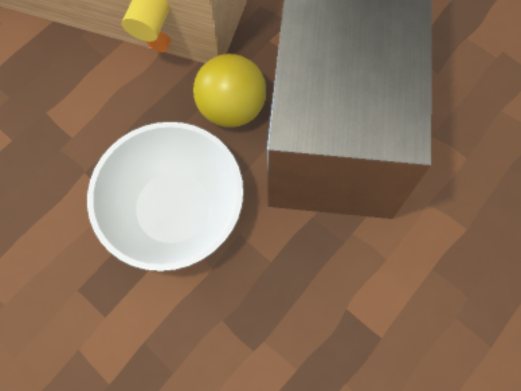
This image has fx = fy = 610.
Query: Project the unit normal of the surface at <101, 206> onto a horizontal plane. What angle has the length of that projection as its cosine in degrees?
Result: 20°
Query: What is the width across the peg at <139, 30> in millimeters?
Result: 20 mm
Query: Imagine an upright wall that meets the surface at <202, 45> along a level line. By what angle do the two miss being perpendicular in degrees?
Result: 90°
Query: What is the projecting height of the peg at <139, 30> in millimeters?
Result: 20 mm
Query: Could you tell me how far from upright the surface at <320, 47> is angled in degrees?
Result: 90°
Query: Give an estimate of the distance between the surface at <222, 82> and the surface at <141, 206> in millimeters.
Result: 86 mm
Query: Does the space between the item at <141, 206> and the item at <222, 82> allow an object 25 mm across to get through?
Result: No
